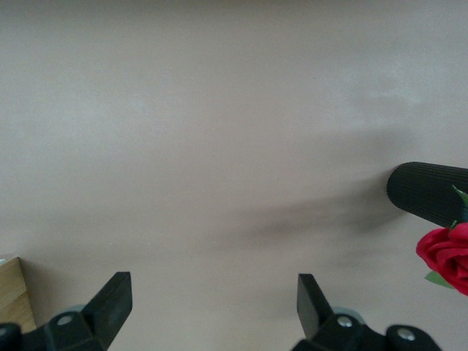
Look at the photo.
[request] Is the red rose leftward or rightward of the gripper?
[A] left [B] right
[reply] [B] right
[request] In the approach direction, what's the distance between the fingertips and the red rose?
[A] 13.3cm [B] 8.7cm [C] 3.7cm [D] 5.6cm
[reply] [D] 5.6cm
